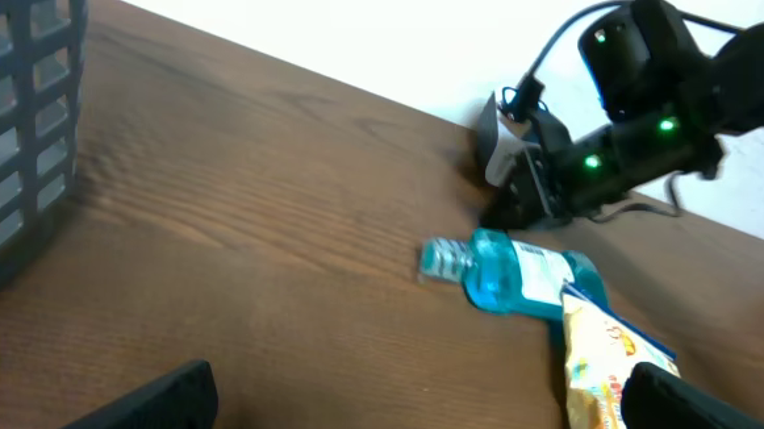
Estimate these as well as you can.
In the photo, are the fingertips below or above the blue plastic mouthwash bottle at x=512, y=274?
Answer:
below
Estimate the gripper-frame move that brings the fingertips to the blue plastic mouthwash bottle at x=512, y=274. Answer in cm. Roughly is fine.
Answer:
8 cm right, 11 cm down, 23 cm forward
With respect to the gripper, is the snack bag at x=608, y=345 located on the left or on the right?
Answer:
right
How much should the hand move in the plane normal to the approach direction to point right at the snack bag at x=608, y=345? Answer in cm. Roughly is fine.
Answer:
15 cm right, 14 cm down
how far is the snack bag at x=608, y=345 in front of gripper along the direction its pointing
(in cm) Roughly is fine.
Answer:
~18 cm
